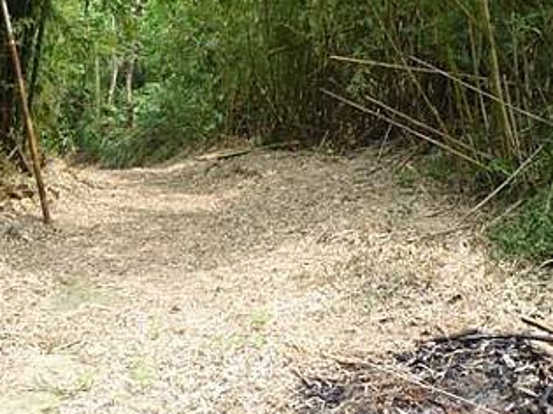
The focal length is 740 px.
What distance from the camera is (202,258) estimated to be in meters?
3.51

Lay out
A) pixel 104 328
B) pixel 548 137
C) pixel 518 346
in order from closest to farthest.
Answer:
pixel 518 346 → pixel 104 328 → pixel 548 137

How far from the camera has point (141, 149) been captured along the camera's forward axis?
9.29 m

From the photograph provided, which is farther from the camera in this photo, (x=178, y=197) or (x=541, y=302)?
(x=178, y=197)

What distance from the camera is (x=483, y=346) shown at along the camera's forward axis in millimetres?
2145

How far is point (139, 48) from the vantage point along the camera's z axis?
1054cm

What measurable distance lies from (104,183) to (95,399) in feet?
13.7

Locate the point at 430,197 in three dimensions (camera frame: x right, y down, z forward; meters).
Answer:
(0.81, -0.05, 3.84)

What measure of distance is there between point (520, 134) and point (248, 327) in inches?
67.2

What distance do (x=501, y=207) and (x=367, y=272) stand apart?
3.01ft

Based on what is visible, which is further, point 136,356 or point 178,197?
point 178,197

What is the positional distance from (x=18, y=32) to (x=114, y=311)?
2356 mm

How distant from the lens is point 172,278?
321 centimetres

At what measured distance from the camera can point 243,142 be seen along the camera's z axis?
23.9ft

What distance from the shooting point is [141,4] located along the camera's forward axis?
28.0 ft

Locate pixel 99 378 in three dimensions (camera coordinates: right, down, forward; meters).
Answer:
(-0.50, 0.48, 2.18)

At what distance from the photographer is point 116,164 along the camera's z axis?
960 centimetres

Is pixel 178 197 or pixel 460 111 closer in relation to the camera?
pixel 460 111

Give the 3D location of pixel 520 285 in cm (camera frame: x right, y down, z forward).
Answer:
(86, 27, 261)

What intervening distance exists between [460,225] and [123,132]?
7755mm

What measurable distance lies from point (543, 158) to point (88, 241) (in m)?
2.27

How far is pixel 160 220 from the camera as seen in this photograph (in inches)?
176

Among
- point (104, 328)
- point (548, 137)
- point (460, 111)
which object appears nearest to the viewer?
point (104, 328)
